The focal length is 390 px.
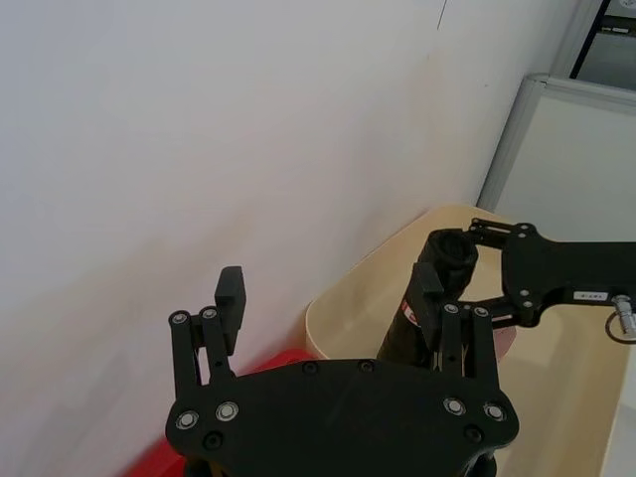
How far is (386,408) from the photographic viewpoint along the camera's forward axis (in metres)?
0.105

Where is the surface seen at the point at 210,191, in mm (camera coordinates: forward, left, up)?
(213, 58, 27)

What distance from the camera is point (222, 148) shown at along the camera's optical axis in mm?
213

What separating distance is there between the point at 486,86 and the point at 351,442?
1.925ft

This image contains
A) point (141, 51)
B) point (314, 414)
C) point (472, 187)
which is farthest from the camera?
point (472, 187)

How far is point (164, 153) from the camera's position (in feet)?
0.608

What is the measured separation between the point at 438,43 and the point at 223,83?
28.5cm

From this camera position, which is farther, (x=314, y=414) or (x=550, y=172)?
(x=550, y=172)

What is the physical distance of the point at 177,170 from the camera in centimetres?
19.3

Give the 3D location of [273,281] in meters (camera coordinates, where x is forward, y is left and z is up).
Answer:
(0.302, 0.033, -0.032)

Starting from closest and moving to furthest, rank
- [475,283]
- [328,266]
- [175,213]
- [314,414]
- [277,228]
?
[314,414], [175,213], [277,228], [328,266], [475,283]

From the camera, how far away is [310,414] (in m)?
0.104

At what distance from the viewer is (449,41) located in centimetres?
41.0

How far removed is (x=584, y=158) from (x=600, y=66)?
1.196ft

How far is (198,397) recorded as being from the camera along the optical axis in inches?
4.40

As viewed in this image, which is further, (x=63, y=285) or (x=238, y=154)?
(x=238, y=154)

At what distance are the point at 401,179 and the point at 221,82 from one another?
0.942 feet

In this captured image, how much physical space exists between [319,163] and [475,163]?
0.478 m

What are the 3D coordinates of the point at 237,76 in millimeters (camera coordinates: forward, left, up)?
(205, 42, 86)

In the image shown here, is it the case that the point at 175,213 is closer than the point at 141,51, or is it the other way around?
the point at 141,51

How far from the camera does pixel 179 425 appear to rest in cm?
10.4

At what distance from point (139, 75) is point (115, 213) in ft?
0.196

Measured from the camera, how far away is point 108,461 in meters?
0.229
